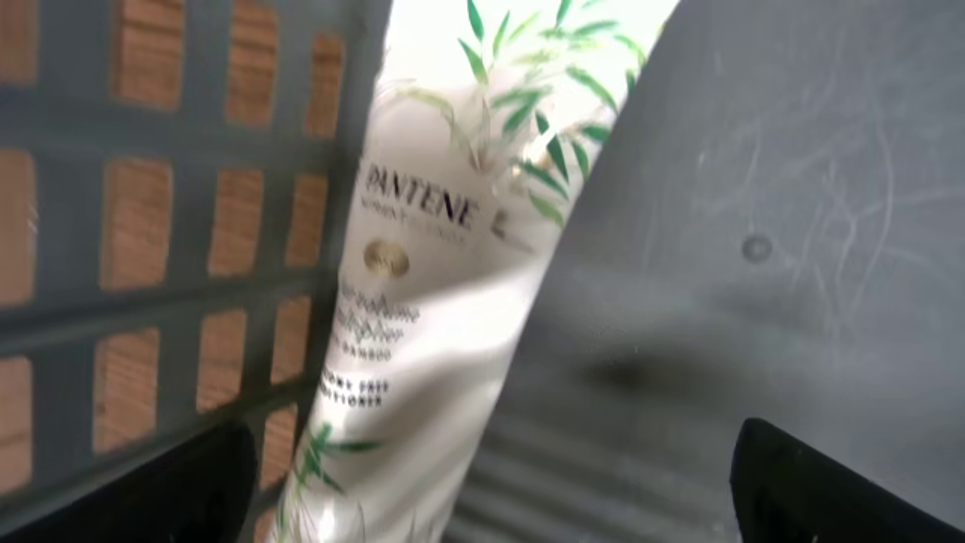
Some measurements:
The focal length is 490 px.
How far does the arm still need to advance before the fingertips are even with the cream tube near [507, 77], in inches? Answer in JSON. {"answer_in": 1.9}
